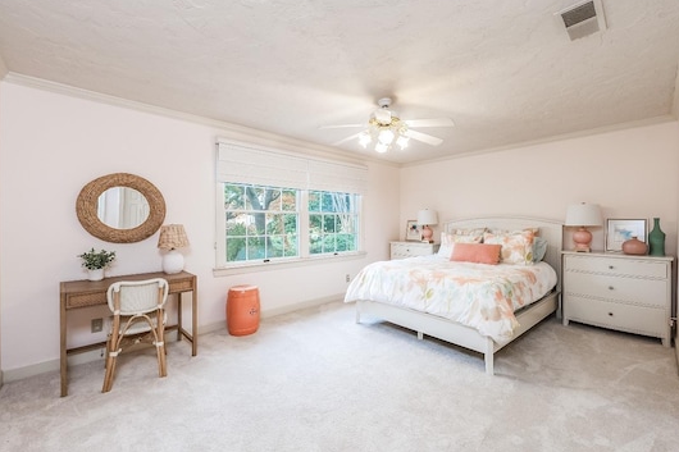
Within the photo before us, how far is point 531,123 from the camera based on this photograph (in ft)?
11.7

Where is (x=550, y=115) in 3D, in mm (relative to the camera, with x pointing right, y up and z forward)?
(2234, 1156, 3334)

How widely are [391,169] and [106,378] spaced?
16.1 feet

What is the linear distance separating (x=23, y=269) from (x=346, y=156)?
12.7 feet

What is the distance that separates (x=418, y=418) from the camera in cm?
198

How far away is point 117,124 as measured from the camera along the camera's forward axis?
10.0 feet

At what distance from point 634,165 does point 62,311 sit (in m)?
5.72

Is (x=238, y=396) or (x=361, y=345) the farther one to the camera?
(x=361, y=345)

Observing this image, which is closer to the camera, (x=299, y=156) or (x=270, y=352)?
(x=270, y=352)

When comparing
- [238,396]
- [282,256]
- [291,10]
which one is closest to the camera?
[291,10]

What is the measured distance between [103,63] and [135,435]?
2524 mm

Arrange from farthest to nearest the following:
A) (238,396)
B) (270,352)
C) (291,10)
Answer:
(270,352), (238,396), (291,10)

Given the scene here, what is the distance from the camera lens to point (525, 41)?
6.57ft

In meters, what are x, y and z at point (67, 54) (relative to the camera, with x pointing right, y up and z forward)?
(-1.86, 1.17, 2.27)

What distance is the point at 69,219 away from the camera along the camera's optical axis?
2816 mm

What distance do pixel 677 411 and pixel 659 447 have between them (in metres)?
0.52

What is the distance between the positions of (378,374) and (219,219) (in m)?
2.44

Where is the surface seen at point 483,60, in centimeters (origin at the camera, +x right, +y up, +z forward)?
(101, 115, 224)

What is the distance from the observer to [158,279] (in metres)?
2.58

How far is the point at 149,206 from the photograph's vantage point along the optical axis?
125 inches

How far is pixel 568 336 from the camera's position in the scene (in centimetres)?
330

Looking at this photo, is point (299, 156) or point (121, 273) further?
point (299, 156)

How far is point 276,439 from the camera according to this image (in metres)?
1.79
